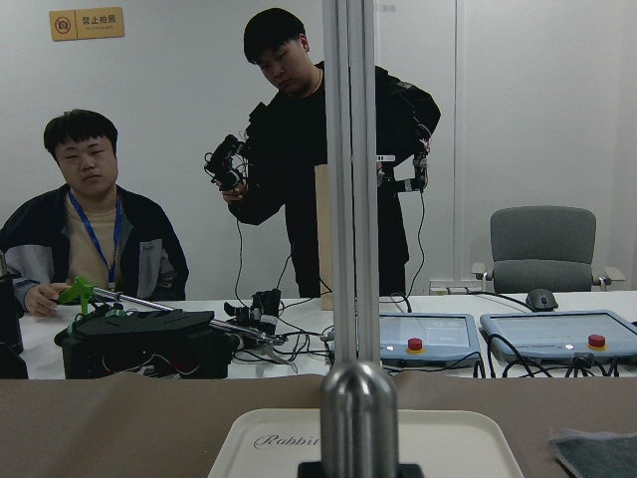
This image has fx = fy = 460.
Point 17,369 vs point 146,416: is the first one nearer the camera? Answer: no
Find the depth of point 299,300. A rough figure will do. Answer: ~1.4 m
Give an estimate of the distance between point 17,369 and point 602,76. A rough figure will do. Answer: ~2.8 m
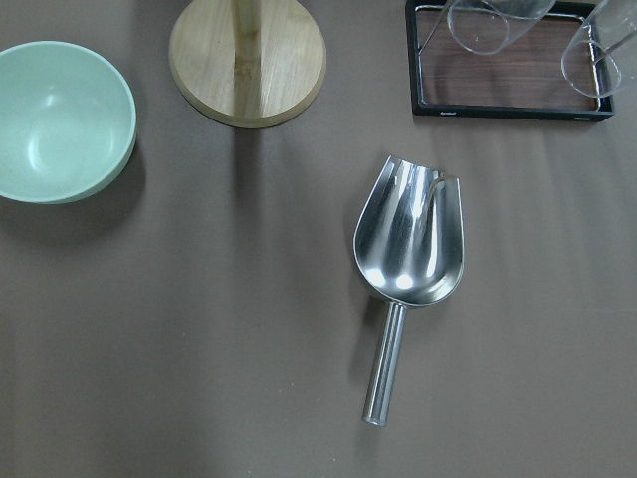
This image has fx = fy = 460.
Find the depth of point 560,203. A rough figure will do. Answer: ~0.5 m
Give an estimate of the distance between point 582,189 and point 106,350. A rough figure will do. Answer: ~0.5 m
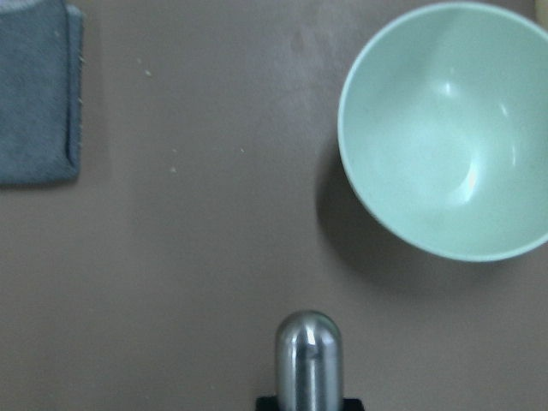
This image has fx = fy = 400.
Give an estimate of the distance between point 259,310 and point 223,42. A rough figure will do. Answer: ~0.2 m
